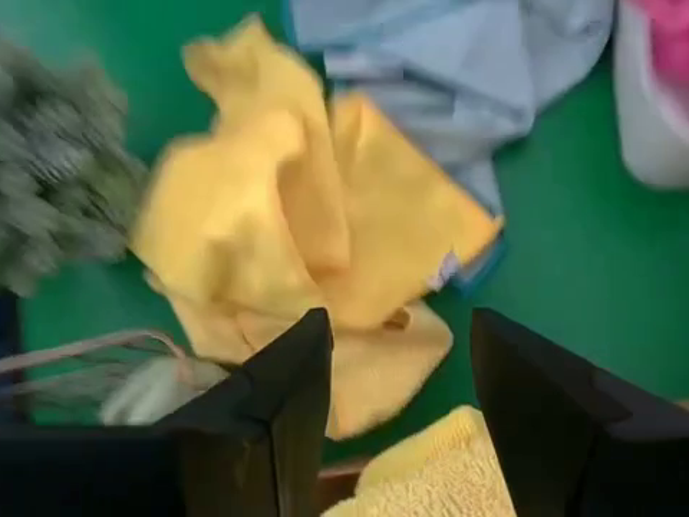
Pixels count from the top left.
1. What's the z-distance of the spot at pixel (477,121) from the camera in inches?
Somewhere near 10.6 inches.
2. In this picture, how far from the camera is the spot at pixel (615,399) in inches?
I'd say 2.4 inches.
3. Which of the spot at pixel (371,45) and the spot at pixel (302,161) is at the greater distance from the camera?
The spot at pixel (371,45) is more distant.
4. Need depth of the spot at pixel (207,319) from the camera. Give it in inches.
It's about 11.3 inches away.
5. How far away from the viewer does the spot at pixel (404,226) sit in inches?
Estimated at 11.1 inches.
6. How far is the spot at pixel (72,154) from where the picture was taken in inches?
9.8 inches.
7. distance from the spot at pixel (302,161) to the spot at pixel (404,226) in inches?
That's roughly 2.8 inches.
